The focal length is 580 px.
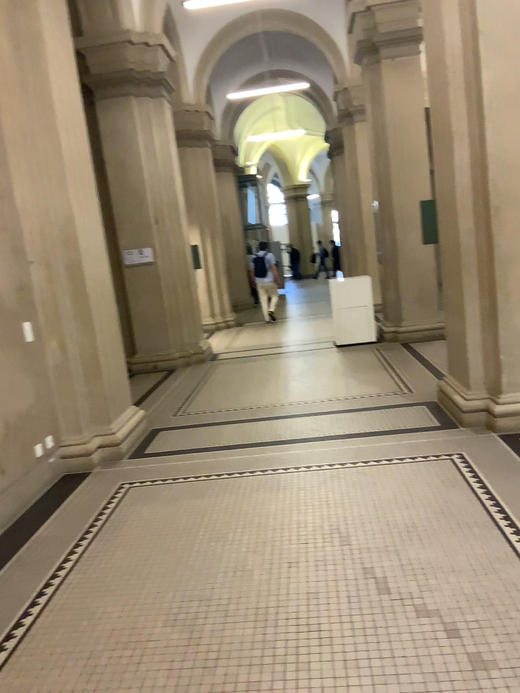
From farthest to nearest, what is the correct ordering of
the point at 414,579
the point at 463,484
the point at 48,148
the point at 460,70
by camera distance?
the point at 48,148 → the point at 460,70 → the point at 463,484 → the point at 414,579

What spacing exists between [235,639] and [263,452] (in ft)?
7.09

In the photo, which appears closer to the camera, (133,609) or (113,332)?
(133,609)

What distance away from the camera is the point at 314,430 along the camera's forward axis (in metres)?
4.84

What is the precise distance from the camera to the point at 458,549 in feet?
9.19

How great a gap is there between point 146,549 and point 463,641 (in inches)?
66.9

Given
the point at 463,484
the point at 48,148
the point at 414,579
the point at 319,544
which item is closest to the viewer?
the point at 414,579

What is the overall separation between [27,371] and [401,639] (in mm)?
3070

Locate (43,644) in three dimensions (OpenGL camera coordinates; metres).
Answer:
(-0.92, -1.30, -2.47)

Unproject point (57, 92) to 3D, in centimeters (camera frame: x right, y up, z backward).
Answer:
(-160, 196, -458)

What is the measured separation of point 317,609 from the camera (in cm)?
248

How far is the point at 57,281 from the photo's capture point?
4512 mm

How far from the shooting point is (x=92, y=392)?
4.79 meters

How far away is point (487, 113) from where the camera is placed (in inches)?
160

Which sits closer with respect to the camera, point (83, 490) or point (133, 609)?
point (133, 609)

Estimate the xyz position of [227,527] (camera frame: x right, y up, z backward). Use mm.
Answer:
(-179, -1083, -3314)

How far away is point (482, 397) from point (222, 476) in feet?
6.82

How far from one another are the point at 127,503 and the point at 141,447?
1148 millimetres

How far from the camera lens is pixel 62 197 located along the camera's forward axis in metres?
4.55

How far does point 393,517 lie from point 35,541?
6.84ft

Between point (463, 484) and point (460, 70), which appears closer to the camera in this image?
point (463, 484)

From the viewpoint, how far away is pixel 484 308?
4391 mm

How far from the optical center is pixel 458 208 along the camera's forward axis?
434 cm
